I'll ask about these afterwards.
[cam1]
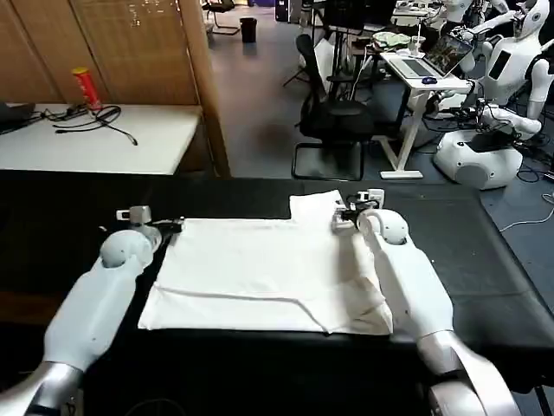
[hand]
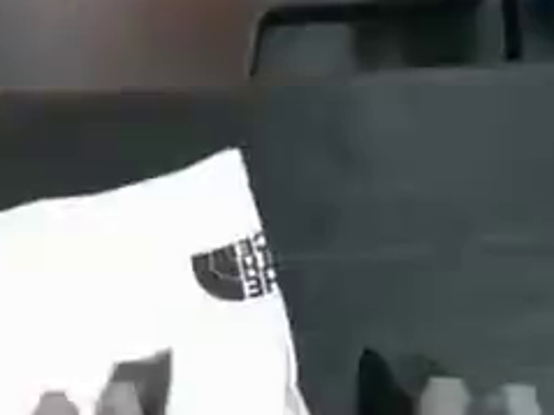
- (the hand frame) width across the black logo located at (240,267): 2.5 cm.
